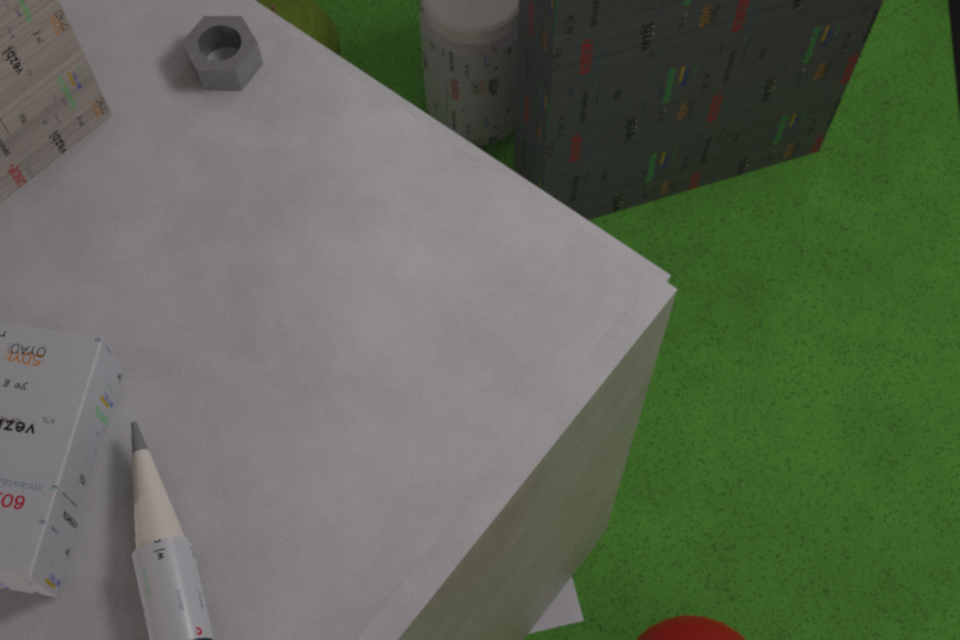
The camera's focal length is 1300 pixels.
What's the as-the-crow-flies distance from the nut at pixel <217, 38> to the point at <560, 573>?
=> About 33.8cm.
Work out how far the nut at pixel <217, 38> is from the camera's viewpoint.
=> About 51.2cm.
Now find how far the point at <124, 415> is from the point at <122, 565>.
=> About 5.3cm.
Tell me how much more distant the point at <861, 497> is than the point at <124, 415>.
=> About 31.8cm.
